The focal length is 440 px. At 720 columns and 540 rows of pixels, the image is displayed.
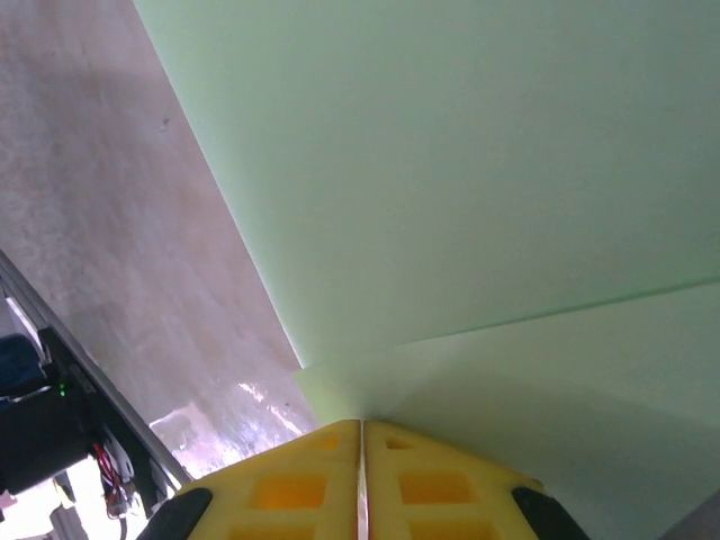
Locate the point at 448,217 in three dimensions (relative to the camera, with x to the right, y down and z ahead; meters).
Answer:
(0.015, -0.010, 0.074)

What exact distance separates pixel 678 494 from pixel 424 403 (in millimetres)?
43

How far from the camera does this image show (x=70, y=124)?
19.3cm

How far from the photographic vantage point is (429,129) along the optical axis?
72 mm

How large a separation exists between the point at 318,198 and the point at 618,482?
0.074 m

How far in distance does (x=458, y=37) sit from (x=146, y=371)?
22.1 cm

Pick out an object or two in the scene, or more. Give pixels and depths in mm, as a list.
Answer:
- paper (473,169): 69 mm

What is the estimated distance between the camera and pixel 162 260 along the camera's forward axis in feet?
0.544

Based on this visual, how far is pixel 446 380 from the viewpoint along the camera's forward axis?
85 millimetres

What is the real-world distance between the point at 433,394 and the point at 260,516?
4.2cm

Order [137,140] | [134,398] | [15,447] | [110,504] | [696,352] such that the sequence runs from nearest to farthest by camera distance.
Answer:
[696,352], [137,140], [134,398], [15,447], [110,504]

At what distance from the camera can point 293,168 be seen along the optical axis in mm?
98

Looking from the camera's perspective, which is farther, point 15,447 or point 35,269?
point 35,269

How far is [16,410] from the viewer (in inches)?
12.28

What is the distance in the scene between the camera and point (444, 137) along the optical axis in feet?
0.231

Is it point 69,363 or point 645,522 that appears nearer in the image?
point 645,522

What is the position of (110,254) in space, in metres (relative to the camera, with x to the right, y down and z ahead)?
(-0.119, -0.009, 0.209)

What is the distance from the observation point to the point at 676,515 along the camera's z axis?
0.207 feet
